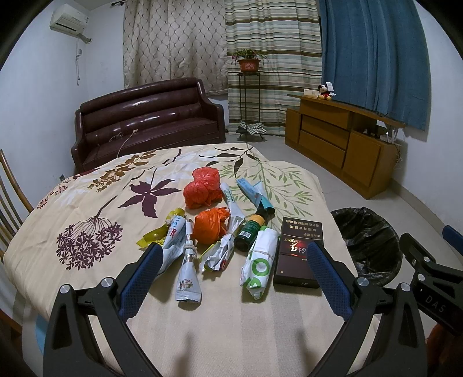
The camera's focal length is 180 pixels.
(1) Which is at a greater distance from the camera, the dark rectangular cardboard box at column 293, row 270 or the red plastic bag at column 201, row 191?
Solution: The red plastic bag is the farther one.
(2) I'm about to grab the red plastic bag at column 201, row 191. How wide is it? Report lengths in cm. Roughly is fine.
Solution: That'd be about 6 centimeters.
